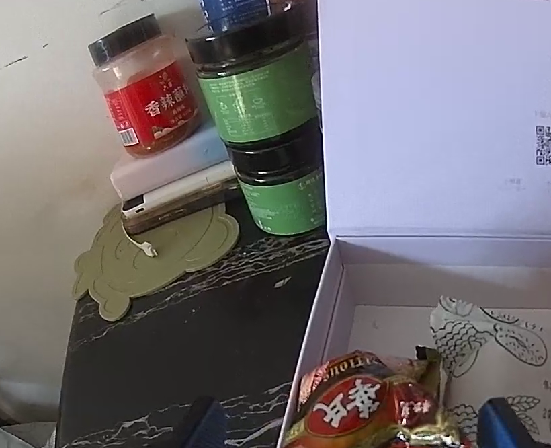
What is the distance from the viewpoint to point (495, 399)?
0.094 m

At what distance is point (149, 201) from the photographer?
1.155 ft

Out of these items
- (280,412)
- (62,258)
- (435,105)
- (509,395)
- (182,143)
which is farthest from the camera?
(62,258)

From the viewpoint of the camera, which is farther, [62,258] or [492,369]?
[62,258]

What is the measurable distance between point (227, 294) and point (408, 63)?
187 millimetres

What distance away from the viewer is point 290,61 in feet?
0.747

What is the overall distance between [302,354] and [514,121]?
0.466 feet

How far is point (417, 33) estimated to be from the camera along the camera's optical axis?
0.575 ft

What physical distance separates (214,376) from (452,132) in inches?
7.39

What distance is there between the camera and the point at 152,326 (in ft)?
0.921

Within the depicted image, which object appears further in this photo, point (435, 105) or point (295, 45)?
point (295, 45)

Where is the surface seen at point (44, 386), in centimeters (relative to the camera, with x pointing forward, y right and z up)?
(59.7, -41.5, -25.5)

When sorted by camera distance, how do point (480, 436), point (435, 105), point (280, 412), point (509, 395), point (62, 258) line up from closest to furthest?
point (480, 436) < point (509, 395) < point (435, 105) < point (280, 412) < point (62, 258)

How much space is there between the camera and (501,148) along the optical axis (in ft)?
0.553

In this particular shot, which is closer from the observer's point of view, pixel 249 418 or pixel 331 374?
pixel 331 374

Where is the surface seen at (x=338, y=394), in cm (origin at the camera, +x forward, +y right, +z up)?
(11.3, 1.8, -5.0)

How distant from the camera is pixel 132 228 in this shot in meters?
0.361

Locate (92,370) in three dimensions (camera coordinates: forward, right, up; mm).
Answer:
(267, -138, -99)

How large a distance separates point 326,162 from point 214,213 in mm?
172

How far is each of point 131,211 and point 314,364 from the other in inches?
9.73

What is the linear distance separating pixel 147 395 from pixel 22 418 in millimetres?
650

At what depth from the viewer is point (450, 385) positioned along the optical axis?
0.136 m

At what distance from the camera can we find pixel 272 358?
231 millimetres
